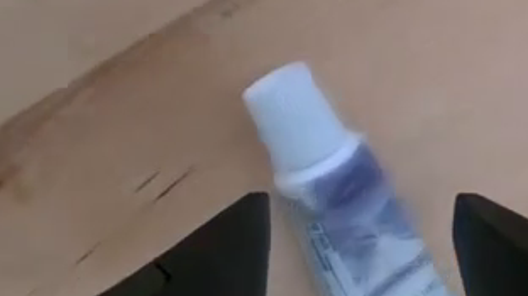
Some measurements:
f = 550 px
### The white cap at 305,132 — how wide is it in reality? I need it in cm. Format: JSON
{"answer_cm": 1.7}

